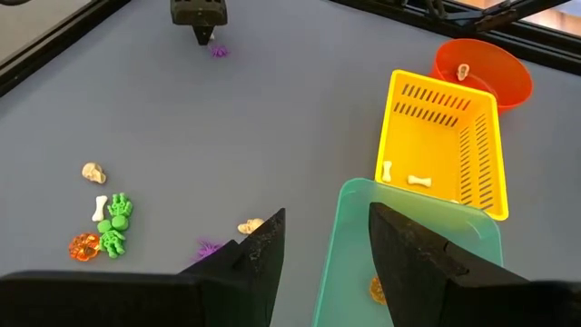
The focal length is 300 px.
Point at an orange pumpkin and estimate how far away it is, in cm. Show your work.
Location: (83, 246)
Opposite edges: (84, 233), (84, 261)
Size in pixels = 261 - 233 = 28 px
True size ≈ 2.3 cm
Distance from the camera = focal length · true size / size in pixels = 300 · 2.3 / 28 = 24.6 cm
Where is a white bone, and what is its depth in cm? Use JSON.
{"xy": [102, 199], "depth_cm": 27.4}
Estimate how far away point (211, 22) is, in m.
0.311
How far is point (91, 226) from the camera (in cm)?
26.5
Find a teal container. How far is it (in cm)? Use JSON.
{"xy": [348, 309], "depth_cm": 24.7}
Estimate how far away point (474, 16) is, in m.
0.439
